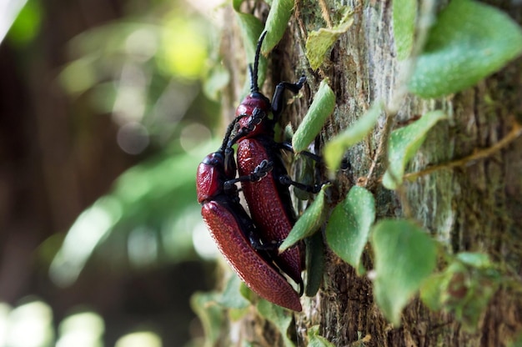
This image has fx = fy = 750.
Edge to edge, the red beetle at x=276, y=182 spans 1.2 cm.
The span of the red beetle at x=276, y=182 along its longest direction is 4.3 cm.
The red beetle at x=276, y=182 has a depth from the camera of 12.4 cm.
